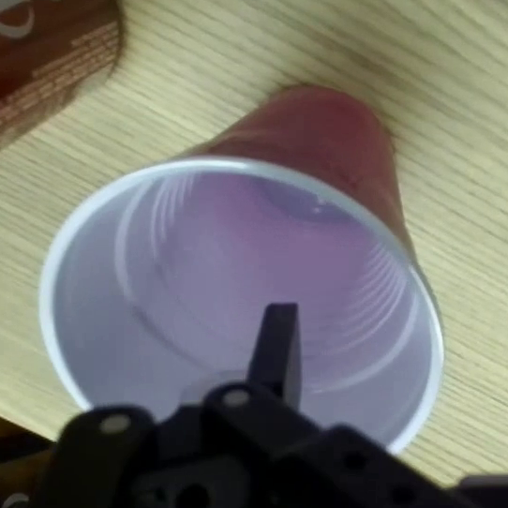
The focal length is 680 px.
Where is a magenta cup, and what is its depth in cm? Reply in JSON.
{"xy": [255, 223], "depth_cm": 24.8}
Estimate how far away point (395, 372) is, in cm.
17.7
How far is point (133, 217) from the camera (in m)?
0.174
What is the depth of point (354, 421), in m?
0.180
